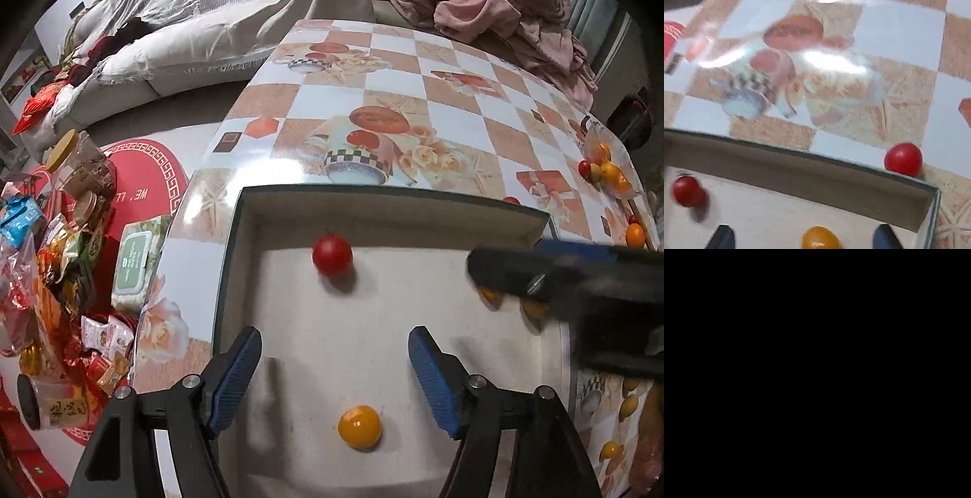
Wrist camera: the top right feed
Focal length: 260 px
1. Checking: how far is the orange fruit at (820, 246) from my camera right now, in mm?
Its depth is about 119 millimetres.
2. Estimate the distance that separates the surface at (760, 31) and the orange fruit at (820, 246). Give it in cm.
18.0 centimetres
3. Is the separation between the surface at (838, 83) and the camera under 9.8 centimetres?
nope
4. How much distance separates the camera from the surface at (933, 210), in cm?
About 10.0 centimetres from the camera.
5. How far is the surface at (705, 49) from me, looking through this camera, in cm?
Roughly 22.6 centimetres from the viewpoint.
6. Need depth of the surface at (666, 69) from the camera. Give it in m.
It's about 0.236 metres away.
